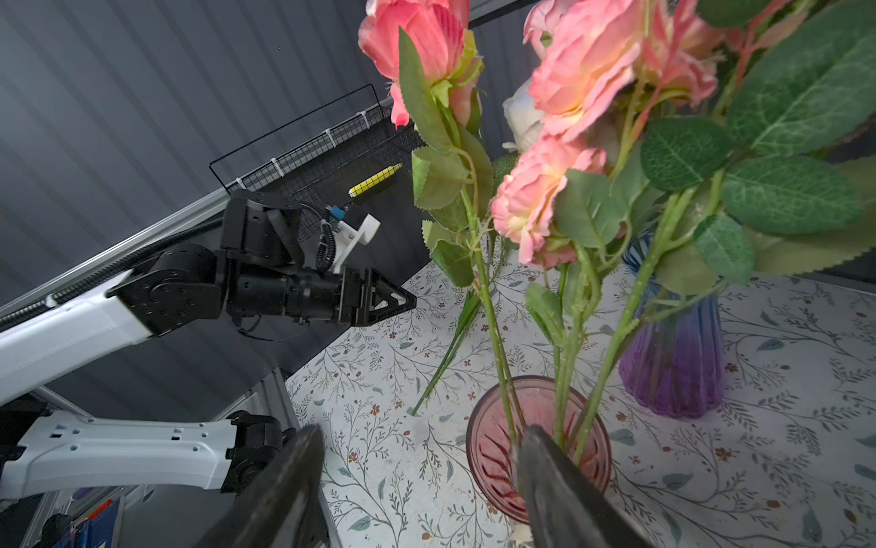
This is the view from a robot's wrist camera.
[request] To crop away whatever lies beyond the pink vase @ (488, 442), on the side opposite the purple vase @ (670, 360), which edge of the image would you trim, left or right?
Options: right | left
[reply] left
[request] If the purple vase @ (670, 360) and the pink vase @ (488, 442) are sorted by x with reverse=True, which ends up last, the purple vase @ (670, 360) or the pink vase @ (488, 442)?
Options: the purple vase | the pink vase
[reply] the pink vase
